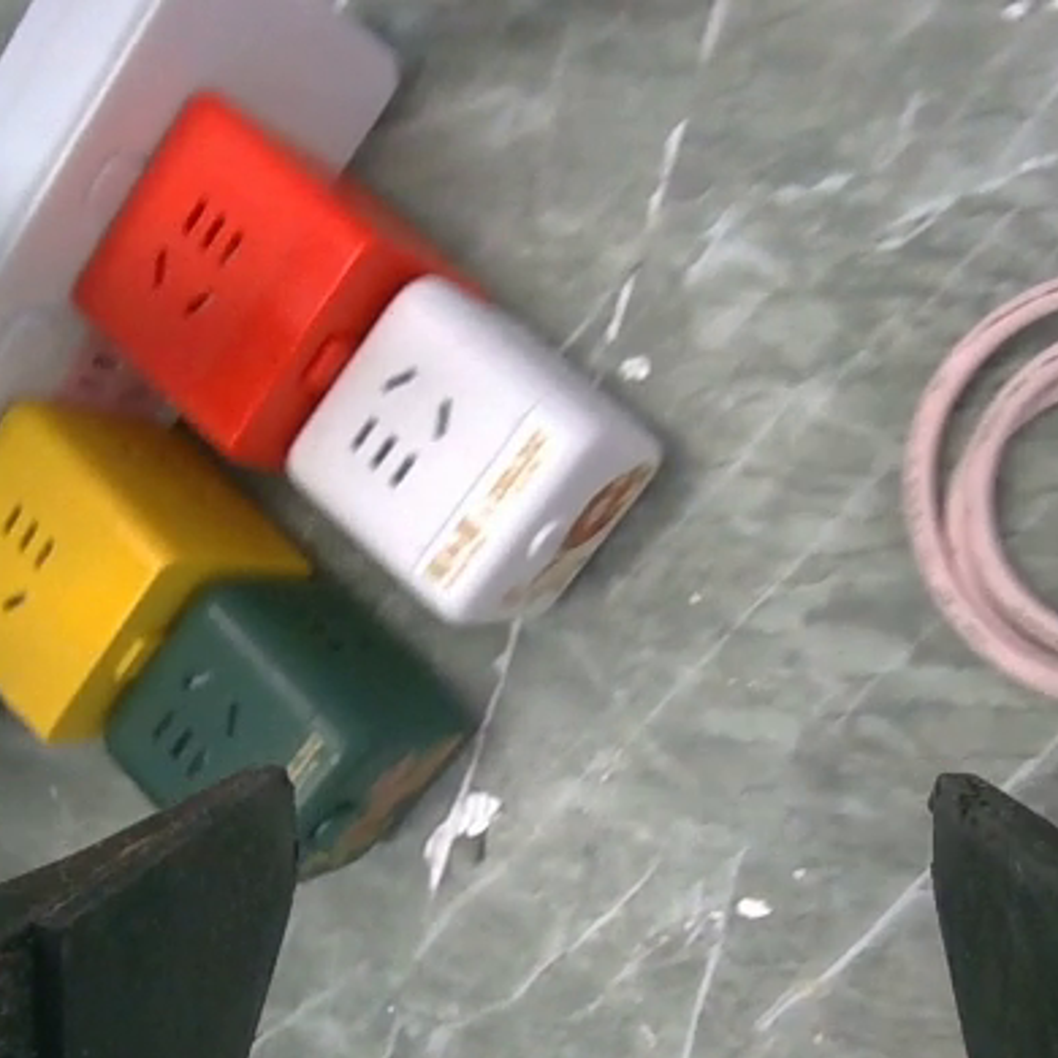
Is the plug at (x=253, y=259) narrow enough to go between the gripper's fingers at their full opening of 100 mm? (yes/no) Yes
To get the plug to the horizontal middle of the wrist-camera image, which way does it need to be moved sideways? Right
